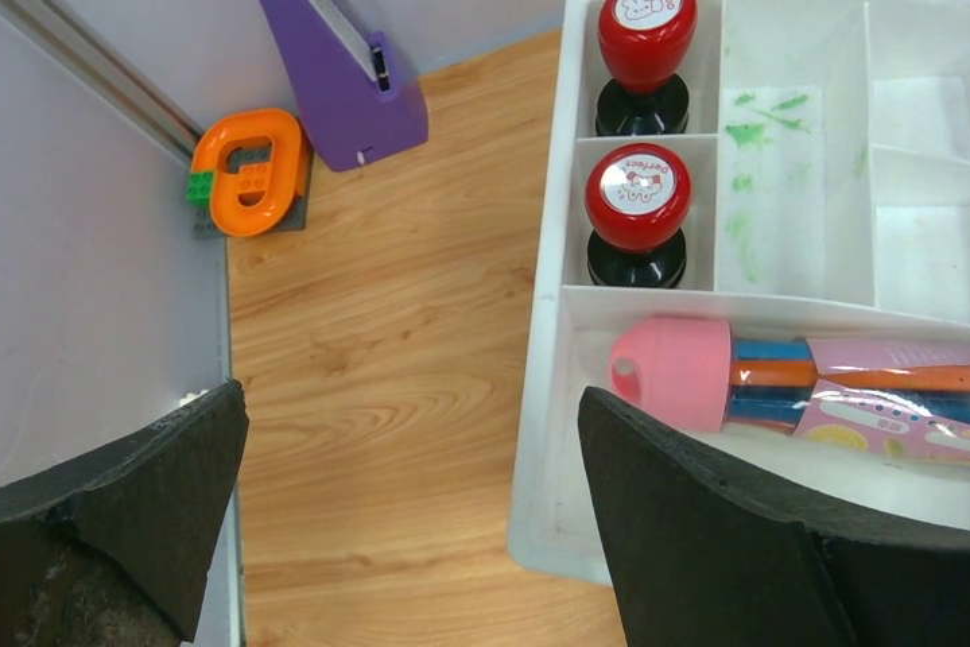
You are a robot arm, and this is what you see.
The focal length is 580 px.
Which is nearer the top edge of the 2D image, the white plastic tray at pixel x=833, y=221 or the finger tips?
The white plastic tray at pixel x=833, y=221
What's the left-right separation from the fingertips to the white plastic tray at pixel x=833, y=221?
174 mm right
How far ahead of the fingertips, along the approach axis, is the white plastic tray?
About 104 mm
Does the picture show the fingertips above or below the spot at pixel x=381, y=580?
Above
